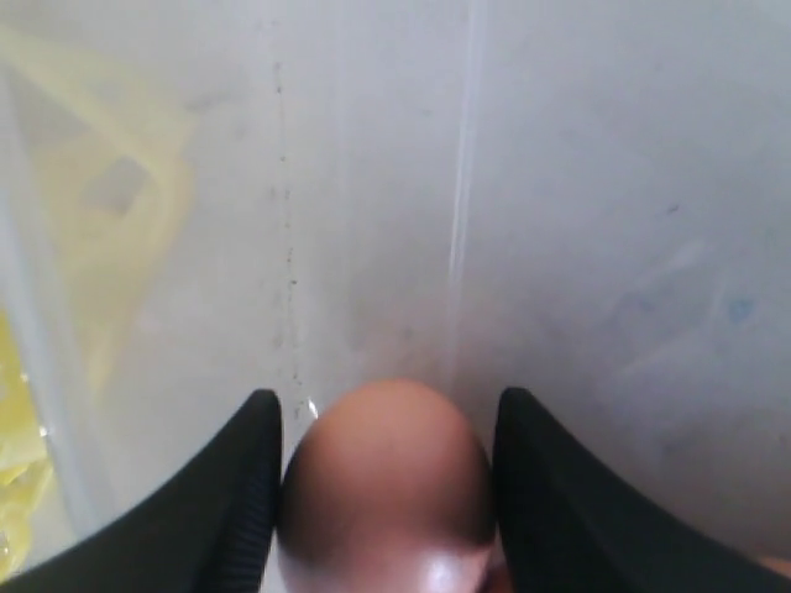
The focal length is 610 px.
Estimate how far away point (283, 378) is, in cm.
14.9
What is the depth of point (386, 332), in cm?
13.4
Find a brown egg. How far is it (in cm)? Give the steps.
Location: (388, 509)
Edges: (283, 486), (490, 486)
Size in the image = 490 - 283 = 207 px
True size: about 3.6 cm
Distance = focal length * true size / size in the image = 610 * 3.6 / 207 = 10.6 cm
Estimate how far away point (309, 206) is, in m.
0.13
